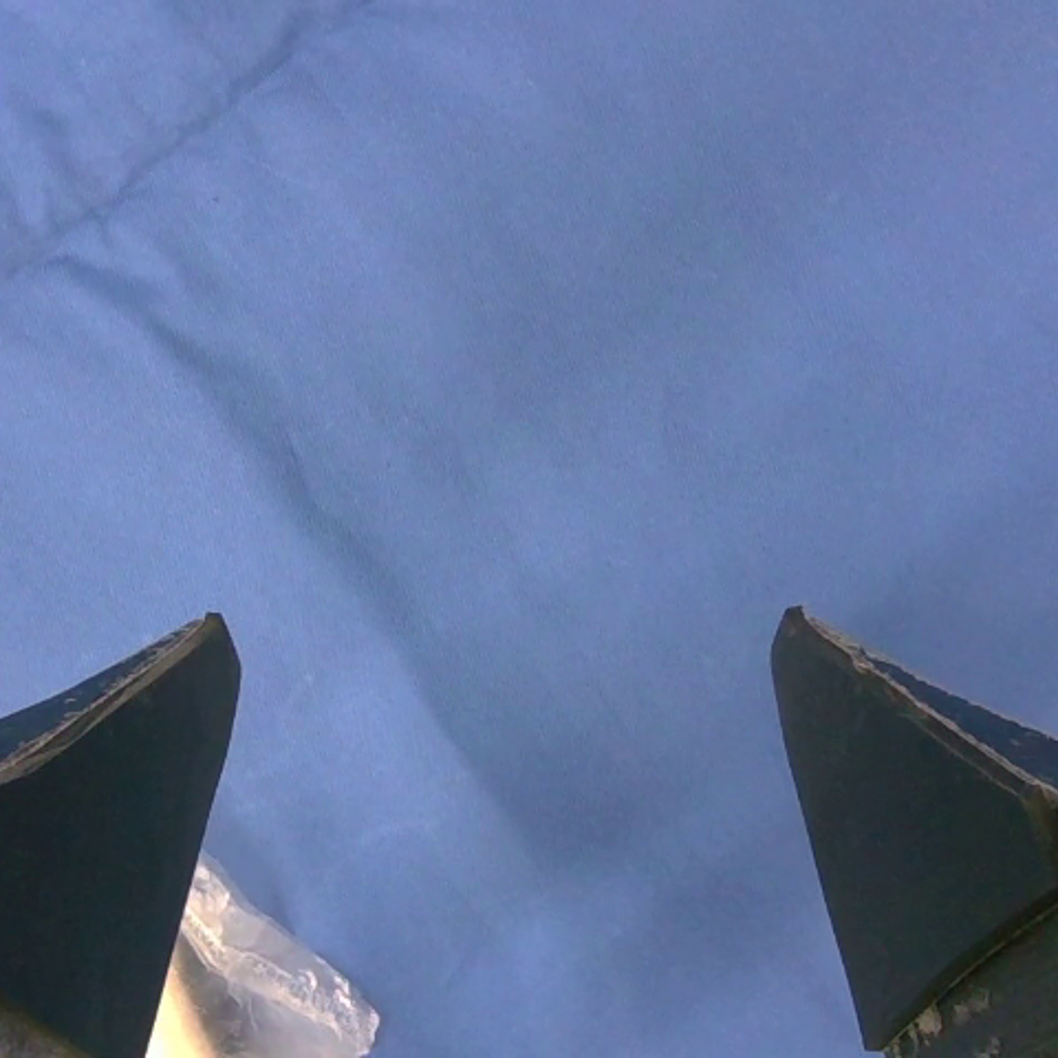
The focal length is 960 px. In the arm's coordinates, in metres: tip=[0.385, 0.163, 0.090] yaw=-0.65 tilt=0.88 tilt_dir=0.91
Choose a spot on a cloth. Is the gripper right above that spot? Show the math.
Cloth: pixel (492, 340)
Where the gripper would land: (497, 599)
Gap right in the picture ≈ -0.001 m
Gap up in the picture ≈ 0.061 m
Picture right, in the arm's axes = (cos(yaw), sin(yaw)) = (cos(-0.65), sin(-0.65)) = (0.796, -0.605)
Picture up, in the arm's axes = (-sin(yaw), cos(yaw)) = (0.605, 0.796)
Move = gap right * picture right + gap up * picture up = -0.001 * (0.796, -0.605) + 0.061 * (0.605, 0.796) = (0.036, 0.049) m
New position = tip + move = (0.385, 0.163) + (0.036, 0.049) = (0.421, 0.212) m
Length of the move = sqrt(0.036^2 + 0.049^2) = 0.061 m
Lined up (within 0.02 m)? 0.061 >= 0.02, so no
